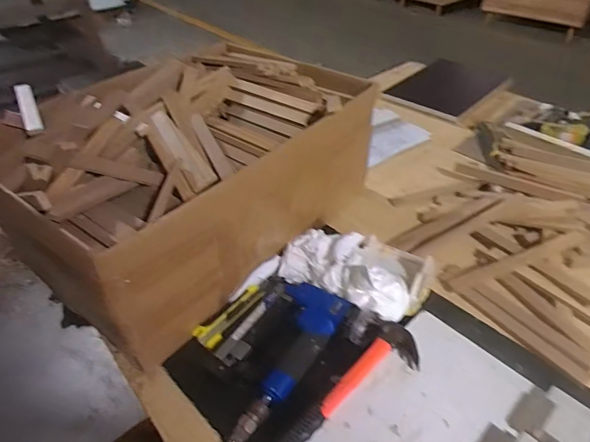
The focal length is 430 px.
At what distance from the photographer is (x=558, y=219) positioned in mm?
742

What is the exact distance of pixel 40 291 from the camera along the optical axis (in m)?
1.53

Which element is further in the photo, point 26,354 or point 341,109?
point 26,354

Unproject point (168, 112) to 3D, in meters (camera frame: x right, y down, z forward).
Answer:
(-0.207, -0.177, 0.694)

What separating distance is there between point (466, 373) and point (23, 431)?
1382mm

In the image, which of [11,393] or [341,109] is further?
[11,393]

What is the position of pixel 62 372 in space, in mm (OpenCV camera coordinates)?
(-768, 501, 1400)

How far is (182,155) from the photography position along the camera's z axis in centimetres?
63.0

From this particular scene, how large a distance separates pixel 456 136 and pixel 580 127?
0.25 m

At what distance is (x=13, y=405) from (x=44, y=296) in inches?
14.29

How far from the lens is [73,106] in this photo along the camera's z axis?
678 millimetres

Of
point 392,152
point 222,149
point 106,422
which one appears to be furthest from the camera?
point 106,422

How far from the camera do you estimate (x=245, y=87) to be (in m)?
0.76

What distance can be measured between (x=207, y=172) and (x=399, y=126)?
1.972 ft

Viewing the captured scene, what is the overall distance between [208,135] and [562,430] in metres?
0.59

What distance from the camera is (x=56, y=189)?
52.6 centimetres

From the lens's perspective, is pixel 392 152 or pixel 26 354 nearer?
pixel 392 152

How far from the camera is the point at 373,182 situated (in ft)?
2.97

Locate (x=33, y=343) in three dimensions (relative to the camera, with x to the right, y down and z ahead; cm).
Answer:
(-87.9, 41.3, 142.1)

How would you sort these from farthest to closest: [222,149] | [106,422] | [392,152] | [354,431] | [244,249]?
[106,422] > [392,152] > [222,149] > [244,249] > [354,431]

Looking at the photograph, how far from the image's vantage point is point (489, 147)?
0.95m

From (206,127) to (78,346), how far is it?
112.1cm

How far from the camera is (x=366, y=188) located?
2.877 feet
